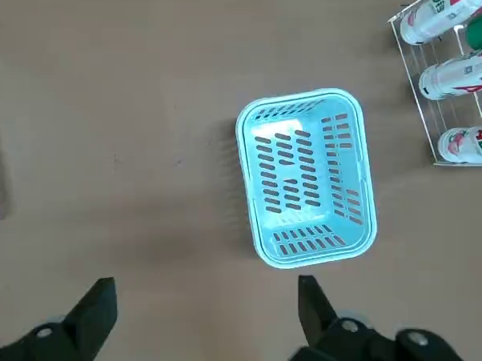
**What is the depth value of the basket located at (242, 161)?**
~19.1 inches.

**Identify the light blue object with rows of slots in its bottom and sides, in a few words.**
A plastic basket

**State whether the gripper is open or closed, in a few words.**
The gripper is open

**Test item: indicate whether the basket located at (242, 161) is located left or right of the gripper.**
Right.

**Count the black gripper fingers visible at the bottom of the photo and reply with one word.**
Two

